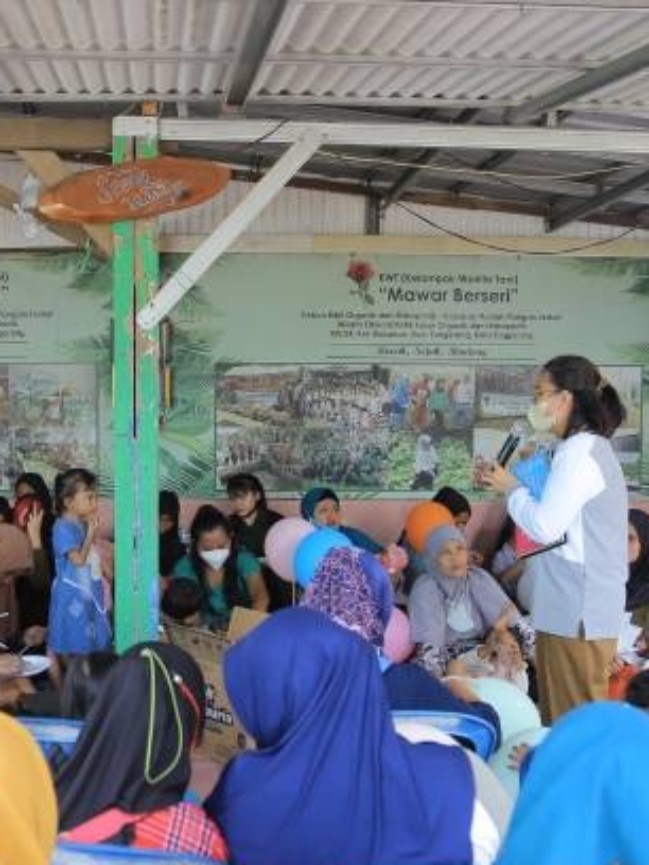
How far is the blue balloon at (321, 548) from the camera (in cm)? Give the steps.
Opposite edges: (294, 582), (347, 536)
Actual span ≈ 27.8 cm
Span in pixels = √((347 − 294)² + (582 − 536)²) = 70 px
Focal length ≈ 1220 px
Distance from the camera = focal length × actual span / span in pixels = 1220 × 27.8 / 70 = 484.5 cm
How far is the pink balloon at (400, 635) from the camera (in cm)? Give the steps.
Opposite edges: (398, 608), (398, 663)
Actual span ≈ 21.2 cm
Span in pixels = 663 − 608 = 55 px
Distance from the camera = focal length × actual span / span in pixels = 1220 × 21.2 / 55 = 470.3 cm
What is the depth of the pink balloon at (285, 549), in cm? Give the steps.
Opposite edges: (299, 517), (276, 575)
Actual span ≈ 30.8 cm
Span in pixels = √((299 − 276)² + (575 − 517)²) = 62 px
Distance from the camera = focal length × actual span / span in pixels = 1220 × 30.8 / 62 = 606.1 cm
